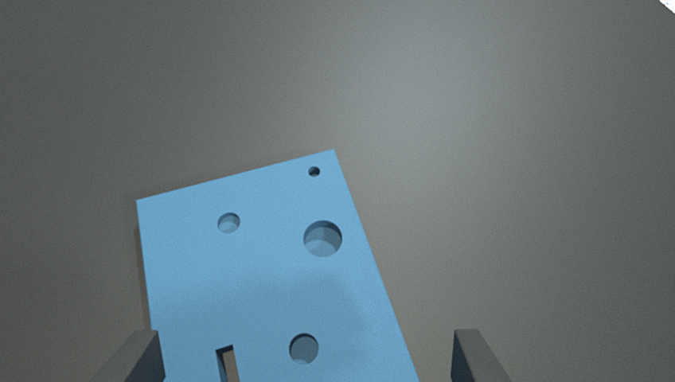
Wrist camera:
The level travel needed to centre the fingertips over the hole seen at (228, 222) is 5.6 cm.
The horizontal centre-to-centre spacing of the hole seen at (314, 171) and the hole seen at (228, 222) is 3.7 cm.
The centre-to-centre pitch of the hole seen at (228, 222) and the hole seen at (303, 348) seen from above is 5.1 cm.
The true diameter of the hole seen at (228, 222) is 0.8 cm.
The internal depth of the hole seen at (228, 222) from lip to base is 0.3 cm.
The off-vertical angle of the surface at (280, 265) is 90 deg.
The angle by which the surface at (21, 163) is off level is 0 deg.
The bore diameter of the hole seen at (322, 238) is 1.4 cm.
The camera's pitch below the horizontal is 63 deg.
